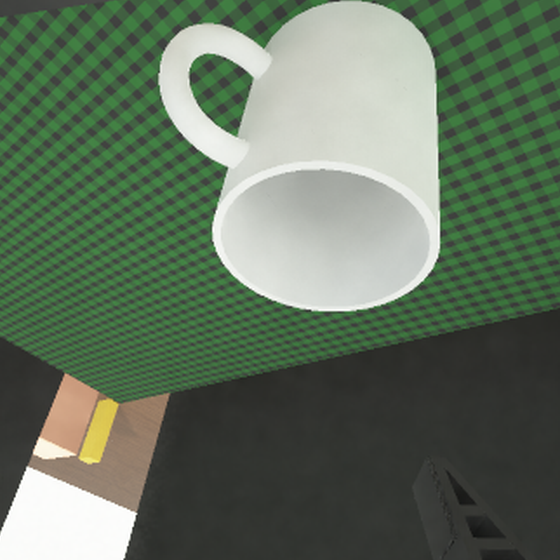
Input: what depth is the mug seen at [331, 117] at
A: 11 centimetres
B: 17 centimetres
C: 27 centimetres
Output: B: 17 centimetres
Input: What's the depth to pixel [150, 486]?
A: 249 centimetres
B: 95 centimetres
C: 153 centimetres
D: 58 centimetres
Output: D: 58 centimetres
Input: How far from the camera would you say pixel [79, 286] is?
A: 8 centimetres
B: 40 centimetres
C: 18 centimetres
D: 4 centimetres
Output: B: 40 centimetres
